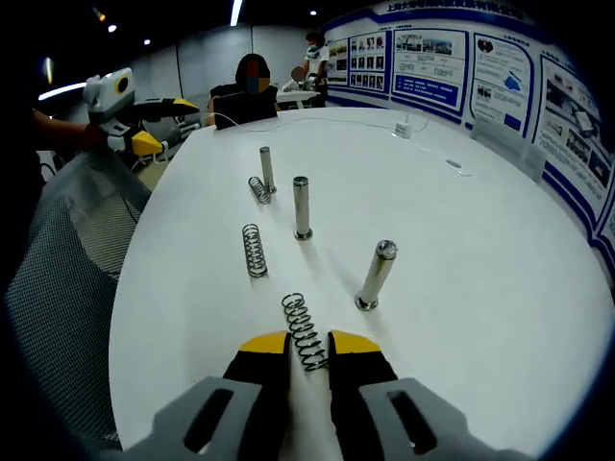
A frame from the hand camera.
Checking the spring at column 306, row 331 against the spot at pixel column 370, row 252, the one with less depth is the spring at column 306, row 331.
Checking the spot at pixel column 479, row 238 against the spot at pixel column 406, row 303, the one with less depth is the spot at pixel column 406, row 303.
Checking the spot at pixel column 221, row 306 against the spot at pixel column 469, row 234, the one with less depth is the spot at pixel column 221, row 306.
Seen from the camera, the spot at pixel column 331, row 141 lies at a depth of forty centimetres.
As the crow flies, the spring at column 306, row 331 to the spot at pixel column 469, row 234 is twenty-one centimetres.
The real-world distance between the spot at pixel column 479, row 238 and the spot at pixel column 370, row 252 is approximately fifteen centimetres.
The image puts the spot at pixel column 285, row 136 at a depth of forty-three centimetres.
